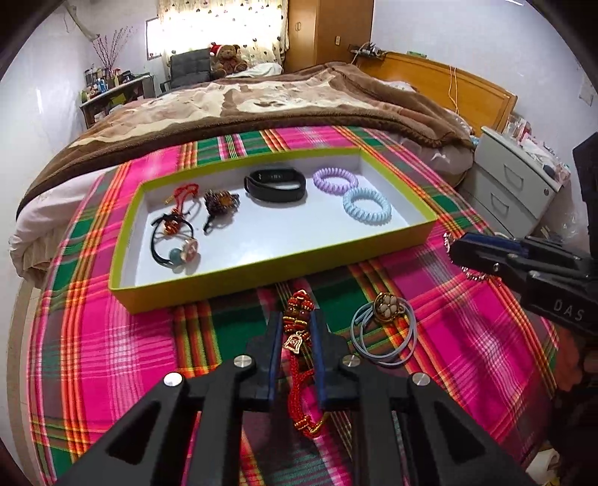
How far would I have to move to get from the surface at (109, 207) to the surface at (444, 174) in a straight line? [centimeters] 94.3
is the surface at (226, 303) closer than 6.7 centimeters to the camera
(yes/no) no
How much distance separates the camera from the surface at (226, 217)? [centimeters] 21.4
